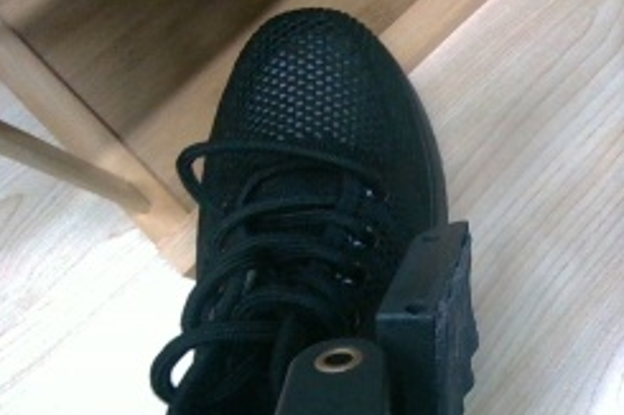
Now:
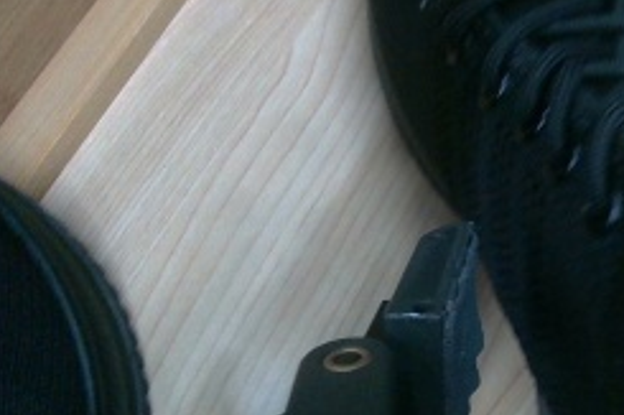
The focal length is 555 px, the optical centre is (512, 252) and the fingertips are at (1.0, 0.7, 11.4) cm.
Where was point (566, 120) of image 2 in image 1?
out of view
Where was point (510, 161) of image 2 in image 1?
out of view
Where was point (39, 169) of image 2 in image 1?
[408, 60]
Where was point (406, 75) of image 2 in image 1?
out of view
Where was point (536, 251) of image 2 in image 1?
out of view
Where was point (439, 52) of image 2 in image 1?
out of view
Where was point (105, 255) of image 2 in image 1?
[434, 133]
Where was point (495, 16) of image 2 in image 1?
out of view
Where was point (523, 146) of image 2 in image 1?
out of view
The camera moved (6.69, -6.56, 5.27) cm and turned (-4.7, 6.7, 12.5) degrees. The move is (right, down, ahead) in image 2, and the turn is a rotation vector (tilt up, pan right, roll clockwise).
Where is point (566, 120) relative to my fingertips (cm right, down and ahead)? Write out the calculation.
Same point in image 1: out of view, so can't triangulate
Depth ≈ 10.9 cm
Right of the camera = (x - centre x) * depth / focal length = (566 - 512) * 10.9 / 555 = 1.1 cm
Down from the camera = (y - centre y) * depth / focal length = (120 - 252) * 10.9 / 555 = -2.6 cm
From the fingertips = (right, down, depth) - fingertips = (1.1, -2.6, 10.9) - (1.0, 0.7, 11.4) = (0.1, -3.3, -0.5) cm
Between the fingers? no
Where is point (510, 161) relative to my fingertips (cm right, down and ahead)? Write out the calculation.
Same point in image 1: out of view, so can't triangulate
Depth ≈ 11.9 cm
Right of the camera = (x - centre x) * depth / focal length = (510 - 512) * 11.9 / 555 = 0.0 cm
Down from the camera = (y - centre y) * depth / focal length = (161 - 252) * 11.9 / 555 = -2.0 cm
From the fingertips = (right, down, depth) - fingertips = (0.0, -2.0, 11.9) - (1.0, 0.7, 11.4) = (-1.0, -2.7, 0.5) cm
Between the fingers? no
